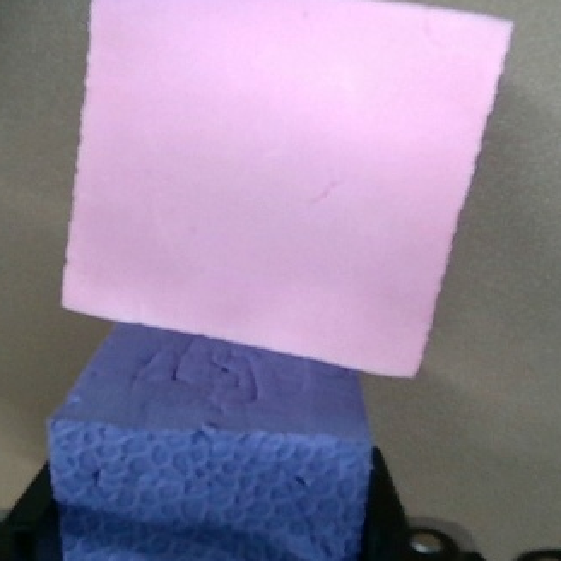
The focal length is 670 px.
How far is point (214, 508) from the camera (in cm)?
12.4
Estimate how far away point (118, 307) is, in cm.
11.3
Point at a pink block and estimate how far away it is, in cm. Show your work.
Pixel: (279, 135)
Endpoints: (82, 133), (463, 200)
Apparent span = √((463 − 82)² + (200 − 133)²) = 387 px
Physical span ≈ 6.1 cm
Distance = focal length × physical span ÷ apparent span = 670 × 6.1 ÷ 387 = 10.6 cm
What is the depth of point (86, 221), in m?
0.109
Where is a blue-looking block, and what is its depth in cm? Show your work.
Pixel: (211, 460)
Endpoints: (53, 487), (366, 487)
Apparent span = 366 − 53 = 313 px
Physical span ≈ 5.8 cm
Distance = focal length × physical span ÷ apparent span = 670 × 5.8 ÷ 313 = 12.4 cm
